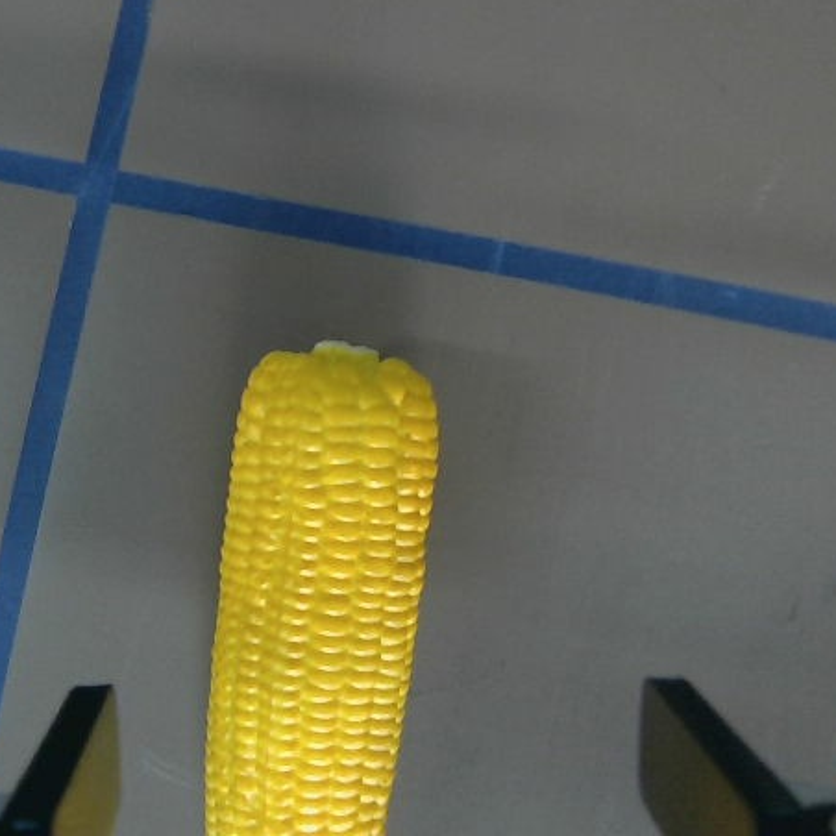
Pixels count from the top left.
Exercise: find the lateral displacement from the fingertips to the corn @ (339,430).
0.5 centimetres left
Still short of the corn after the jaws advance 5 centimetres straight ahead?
No
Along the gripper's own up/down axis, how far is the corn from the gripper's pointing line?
4.6 centimetres up
